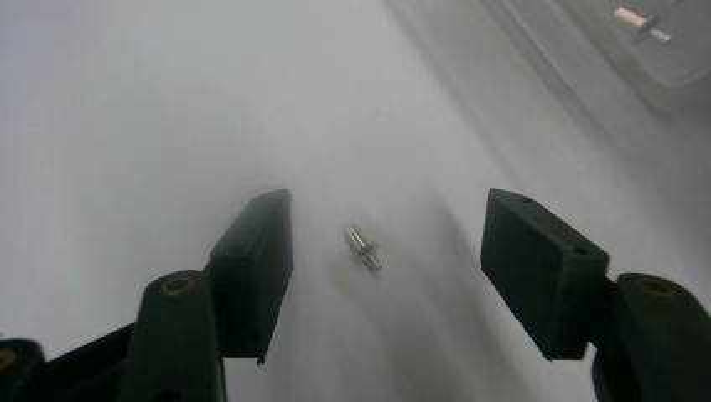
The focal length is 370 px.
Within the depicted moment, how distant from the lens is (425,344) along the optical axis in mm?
115

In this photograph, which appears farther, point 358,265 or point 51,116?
point 51,116

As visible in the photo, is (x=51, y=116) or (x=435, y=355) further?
(x=51, y=116)

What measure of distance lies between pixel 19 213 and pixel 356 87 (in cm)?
13.5

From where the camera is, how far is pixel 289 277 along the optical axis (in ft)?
0.386

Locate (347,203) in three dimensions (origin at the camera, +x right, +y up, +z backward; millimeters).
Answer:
(-2, -1, -128)

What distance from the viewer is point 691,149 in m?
0.123

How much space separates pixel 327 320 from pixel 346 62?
95 millimetres

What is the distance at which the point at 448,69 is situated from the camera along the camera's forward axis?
0.137 meters

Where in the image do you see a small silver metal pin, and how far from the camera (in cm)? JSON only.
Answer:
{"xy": [363, 248], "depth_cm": 12.0}

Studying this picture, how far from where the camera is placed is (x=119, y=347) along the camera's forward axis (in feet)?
0.214

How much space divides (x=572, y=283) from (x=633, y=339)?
14mm

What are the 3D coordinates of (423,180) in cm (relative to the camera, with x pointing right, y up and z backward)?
(2.4, 0.8, -12.8)

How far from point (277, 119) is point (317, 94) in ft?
0.059

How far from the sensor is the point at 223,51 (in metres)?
0.145

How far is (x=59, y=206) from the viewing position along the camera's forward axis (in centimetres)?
13.5

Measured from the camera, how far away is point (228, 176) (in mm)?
133
